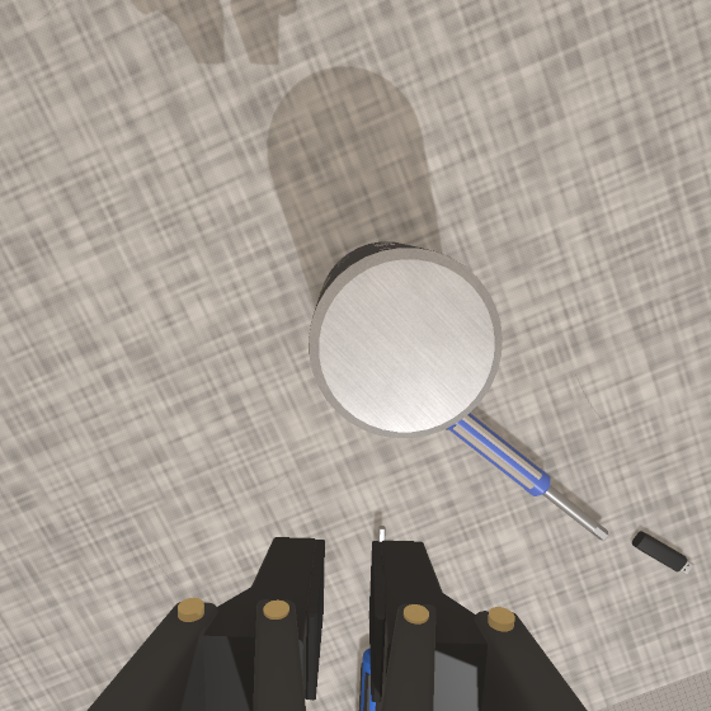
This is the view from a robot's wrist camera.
### What is the true 3D distance from the plug near [662, 552] to the spot at pixel [640, 279]? [inches] Roughly is fine. Tell me briefly.
Approximately 7 in.

### distance the spot at pixel [283, 371] and the can near [404, 340]
[inches] Roughly is fine. Tell me briefly.
About 5 in, straight-line.

### I'm trying to tell which is farther from the camera, the spot at pixel [222, 291] or the can near [404, 340]. Answer in a sentence.
The spot at pixel [222, 291] is the farther one.

### camera to the plug near [662, 552] distance pls
[inches] Roughly is fine. Answer in a sentence.
It's roughly 14 in from the lens.

### How far away does the screwdriver near [518, 467] sit from the point where this was shot? [inches] Roughly is fine. Tell me briefly.
About 13 in from the camera.

### Guess how far the spot at pixel [427, 61] is from the lens. [inches] Roughly is fine. Tell me briefly.
About 12 in.

### What's the depth of the spot at pixel [168, 382] in this frame? [inches] Roughly is fine. Tell me briefly.
Somewhere near 13 in.

